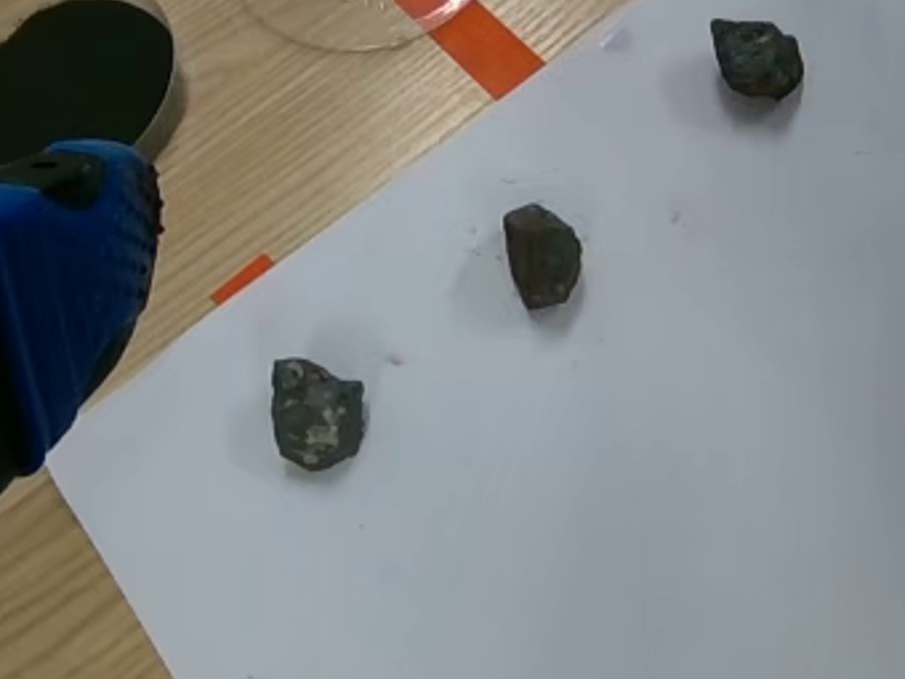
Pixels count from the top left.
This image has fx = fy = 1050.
**What's the length of the vector from the white paper sheet at 709,539 to the dark mineral at 757,54? (in cm) No need to be exact. Just the number.**
13

**In this image, is the dark mineral at 757,54 narrower than 5 cm?**
yes

**Is the width of the dark stone at 318,408 above 1 cm?**
yes

